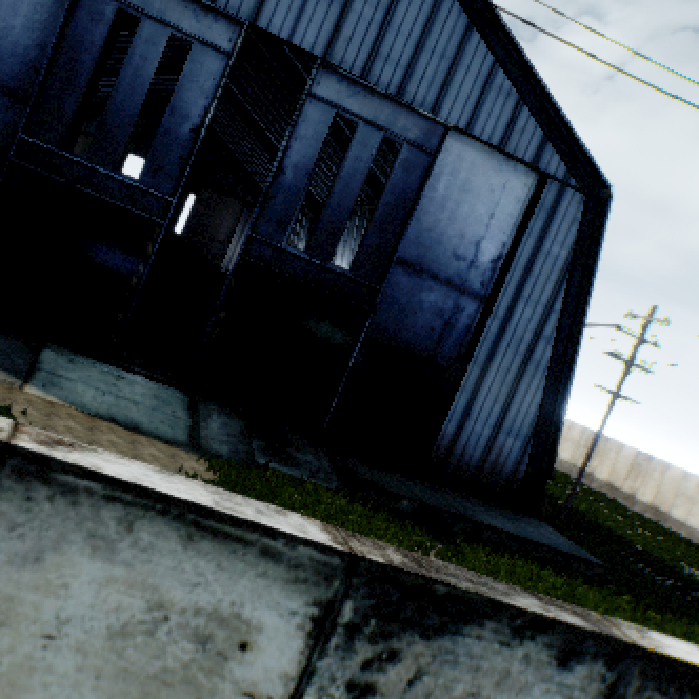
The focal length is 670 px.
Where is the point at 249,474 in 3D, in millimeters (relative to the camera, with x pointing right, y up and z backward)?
(-2347, -2779, -15317)

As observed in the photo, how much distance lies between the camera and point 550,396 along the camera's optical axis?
80.1 ft

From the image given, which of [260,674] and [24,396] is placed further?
[24,396]

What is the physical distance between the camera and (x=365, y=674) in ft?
8.20

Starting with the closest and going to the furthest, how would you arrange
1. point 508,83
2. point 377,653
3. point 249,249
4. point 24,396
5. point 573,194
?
1. point 377,653
2. point 24,396
3. point 249,249
4. point 508,83
5. point 573,194

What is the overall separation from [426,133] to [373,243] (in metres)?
3.70

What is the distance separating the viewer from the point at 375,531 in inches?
630

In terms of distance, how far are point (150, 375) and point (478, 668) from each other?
58.7 ft

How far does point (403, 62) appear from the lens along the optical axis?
2031cm

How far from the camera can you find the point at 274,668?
2.37 metres

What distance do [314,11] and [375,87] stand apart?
2824mm

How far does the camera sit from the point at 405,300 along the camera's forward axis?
71.6ft

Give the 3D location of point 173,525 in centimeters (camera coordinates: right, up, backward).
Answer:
(-57, -56, -214)

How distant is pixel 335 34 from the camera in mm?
19419

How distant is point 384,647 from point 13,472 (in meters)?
1.42

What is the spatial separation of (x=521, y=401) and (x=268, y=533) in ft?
74.0

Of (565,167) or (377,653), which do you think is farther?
(565,167)

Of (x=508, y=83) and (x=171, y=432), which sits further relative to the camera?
(x=508, y=83)

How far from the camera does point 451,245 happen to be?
22.0 meters

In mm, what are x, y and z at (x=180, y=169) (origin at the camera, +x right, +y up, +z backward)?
(-4877, 5189, -18402)

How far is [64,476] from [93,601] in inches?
16.7

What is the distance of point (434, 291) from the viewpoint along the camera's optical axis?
72.6 ft

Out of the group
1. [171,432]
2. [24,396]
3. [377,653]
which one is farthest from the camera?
[171,432]
